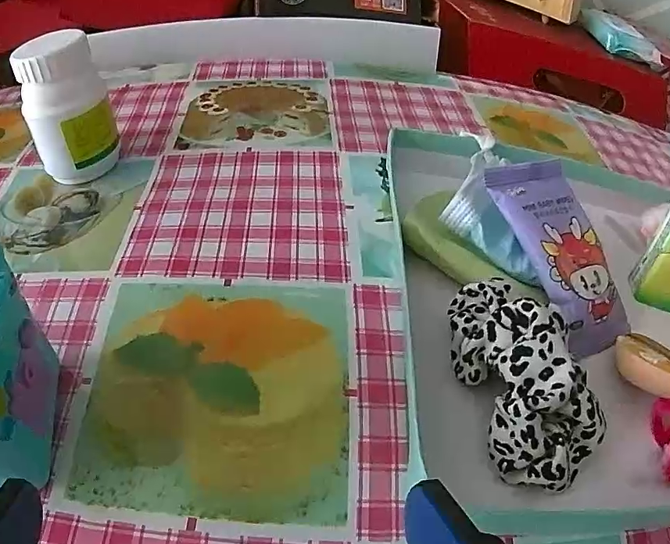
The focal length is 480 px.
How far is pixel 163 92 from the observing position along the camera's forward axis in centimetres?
38.4

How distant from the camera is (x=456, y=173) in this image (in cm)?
30.7

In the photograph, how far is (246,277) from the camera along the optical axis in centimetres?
23.6

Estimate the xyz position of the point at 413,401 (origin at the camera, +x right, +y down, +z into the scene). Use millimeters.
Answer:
(29, 44, 162)

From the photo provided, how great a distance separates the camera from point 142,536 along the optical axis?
0.144 meters

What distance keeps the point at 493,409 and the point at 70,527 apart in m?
0.179

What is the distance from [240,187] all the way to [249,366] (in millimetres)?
133

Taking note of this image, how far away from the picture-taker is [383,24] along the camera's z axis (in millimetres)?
469

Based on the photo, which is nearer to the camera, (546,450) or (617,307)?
(546,450)

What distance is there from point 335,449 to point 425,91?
337 millimetres

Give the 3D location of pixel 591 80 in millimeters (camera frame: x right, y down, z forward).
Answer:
(348, -259, 533)

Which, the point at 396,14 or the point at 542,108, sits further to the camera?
the point at 396,14

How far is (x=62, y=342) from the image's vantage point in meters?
0.200

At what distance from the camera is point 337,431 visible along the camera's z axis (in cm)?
18.2

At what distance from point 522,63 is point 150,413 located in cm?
56.4

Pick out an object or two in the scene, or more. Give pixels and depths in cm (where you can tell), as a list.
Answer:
- teal-rimmed tray (410, 316)
- leopard scrunchie (528, 387): 16.6 cm
- white pill bottle (66, 105): 25.0 cm

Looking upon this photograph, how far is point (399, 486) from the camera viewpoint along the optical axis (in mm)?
169

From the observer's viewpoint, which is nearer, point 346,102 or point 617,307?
point 617,307
